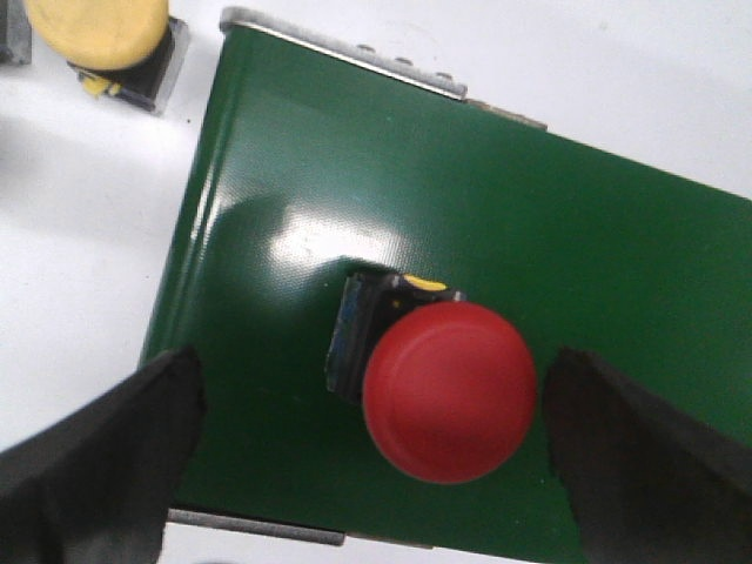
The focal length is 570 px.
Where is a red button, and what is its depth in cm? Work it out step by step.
Pixel: (450, 375)
Opposite edges: (449, 302), (449, 483)
Span in pixels = 483 − 302 = 181 px
True span ≈ 3.9 cm
Distance from the camera = focal length × true span / span in pixels = 570 × 3.9 / 181 = 12.3 cm
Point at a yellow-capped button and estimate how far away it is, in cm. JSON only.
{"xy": [98, 34], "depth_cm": 16.5}
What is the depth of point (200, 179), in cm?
18.1
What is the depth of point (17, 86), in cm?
22.6
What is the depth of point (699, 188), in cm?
21.5
